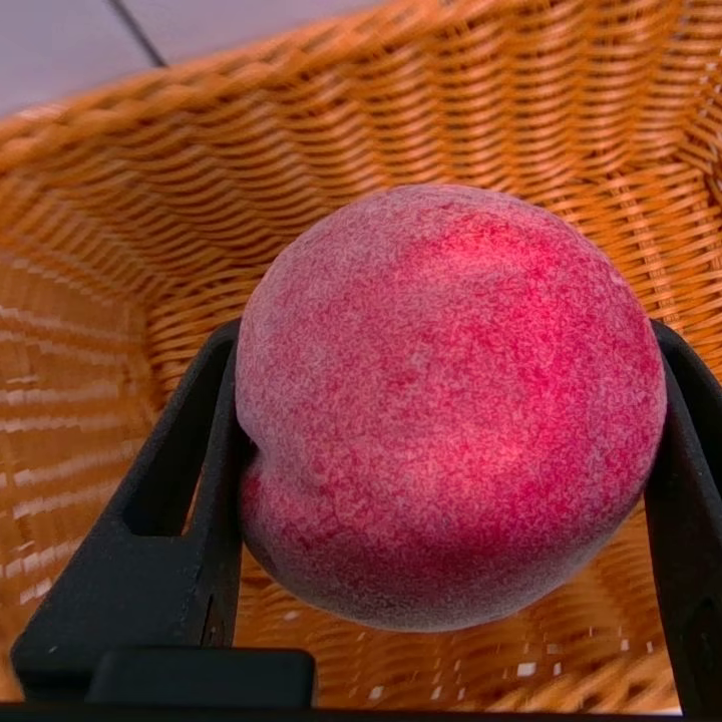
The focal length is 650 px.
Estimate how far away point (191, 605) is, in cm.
7.0
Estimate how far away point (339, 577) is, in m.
0.084
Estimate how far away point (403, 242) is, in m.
0.088
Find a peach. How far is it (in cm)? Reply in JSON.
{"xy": [450, 397], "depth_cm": 7.8}
